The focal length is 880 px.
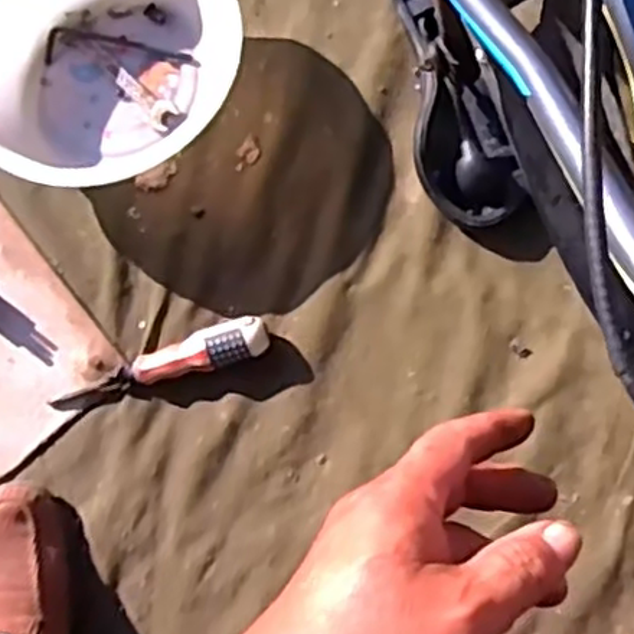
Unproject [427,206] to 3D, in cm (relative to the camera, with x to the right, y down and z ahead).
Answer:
(9.7, -9.7, 75.5)

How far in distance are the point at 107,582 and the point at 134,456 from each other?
0.336 feet

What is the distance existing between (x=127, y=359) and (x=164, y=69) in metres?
0.267

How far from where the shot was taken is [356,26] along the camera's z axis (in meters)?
0.797

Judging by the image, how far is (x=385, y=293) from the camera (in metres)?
0.757

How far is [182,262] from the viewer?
30.93 inches

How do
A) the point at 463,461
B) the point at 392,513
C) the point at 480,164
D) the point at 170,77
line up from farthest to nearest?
the point at 170,77 > the point at 480,164 > the point at 463,461 > the point at 392,513

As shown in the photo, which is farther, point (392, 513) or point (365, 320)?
point (365, 320)

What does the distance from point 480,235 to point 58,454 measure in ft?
1.332

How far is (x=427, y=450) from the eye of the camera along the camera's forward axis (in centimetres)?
33.6

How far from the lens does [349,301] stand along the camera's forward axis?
2.490 feet

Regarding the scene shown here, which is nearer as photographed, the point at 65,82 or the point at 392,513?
the point at 392,513

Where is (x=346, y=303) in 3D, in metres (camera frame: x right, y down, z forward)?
(0.026, -0.013, 0.760)

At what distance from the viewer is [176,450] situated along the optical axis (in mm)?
758

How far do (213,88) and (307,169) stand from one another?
10.8 cm

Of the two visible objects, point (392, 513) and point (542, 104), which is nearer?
point (392, 513)

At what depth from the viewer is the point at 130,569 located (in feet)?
2.440

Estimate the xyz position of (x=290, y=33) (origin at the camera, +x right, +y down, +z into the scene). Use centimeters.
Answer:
(-2.5, -26.5, 80.4)

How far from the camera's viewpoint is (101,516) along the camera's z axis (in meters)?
0.754

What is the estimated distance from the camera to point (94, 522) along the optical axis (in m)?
0.754

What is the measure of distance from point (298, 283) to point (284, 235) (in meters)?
0.046

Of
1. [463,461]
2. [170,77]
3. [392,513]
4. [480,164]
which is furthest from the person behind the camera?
[170,77]

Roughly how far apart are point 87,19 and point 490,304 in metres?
0.453
